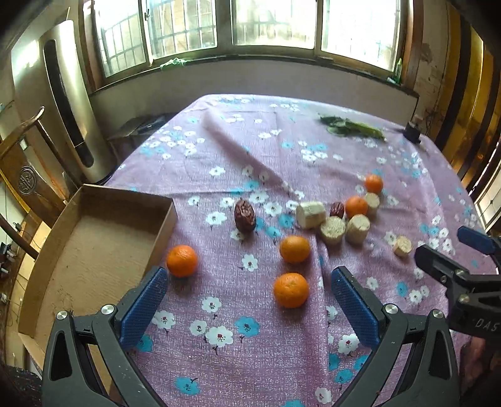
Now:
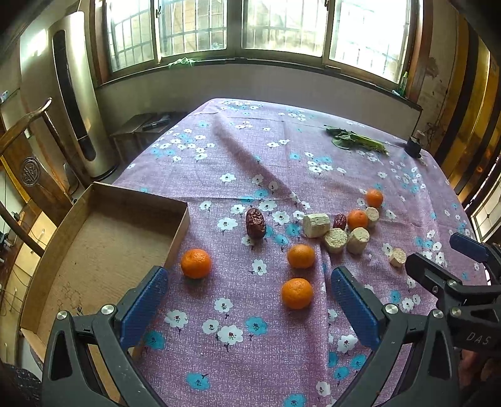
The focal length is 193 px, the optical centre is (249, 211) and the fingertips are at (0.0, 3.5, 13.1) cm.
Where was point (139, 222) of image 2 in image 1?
[127, 222]
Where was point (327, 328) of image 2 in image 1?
[326, 328]
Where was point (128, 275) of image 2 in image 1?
[117, 276]
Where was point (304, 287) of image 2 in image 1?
[298, 282]
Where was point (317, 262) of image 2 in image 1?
[313, 255]
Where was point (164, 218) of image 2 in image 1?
[152, 216]
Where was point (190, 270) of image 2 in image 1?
[175, 268]
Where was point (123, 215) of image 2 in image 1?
[111, 216]
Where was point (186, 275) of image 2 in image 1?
[172, 274]
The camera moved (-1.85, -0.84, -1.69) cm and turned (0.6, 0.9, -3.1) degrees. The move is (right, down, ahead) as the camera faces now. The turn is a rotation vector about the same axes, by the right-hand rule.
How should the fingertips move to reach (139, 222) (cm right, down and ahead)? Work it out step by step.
Match in image 1: (127, 222)
Lens distortion: too large to triangulate
Depth by eye: about 25.8 cm
Right of the camera: about -16.7 cm
Down from the camera: about 1.7 cm
Offset = (right, down, depth) - fingertips = (-16.7, 1.7, 25.8) - (0.0, 3.5, 13.1) = (-16.7, -1.8, 12.7) cm
Would closing now pinch that exact spot? no
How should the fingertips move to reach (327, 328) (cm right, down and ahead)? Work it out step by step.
Match in image 1: (326, 328)
Lens distortion: too large to triangulate
Depth by eye: about 16.2 cm
Right of the camera: about 8.1 cm
Down from the camera: about 12.3 cm
Offset = (right, down, depth) - fingertips = (8.1, 12.3, 16.2) - (0.0, 3.5, 13.1) = (8.1, 8.8, 3.1) cm
Would closing now pinch that exact spot? no
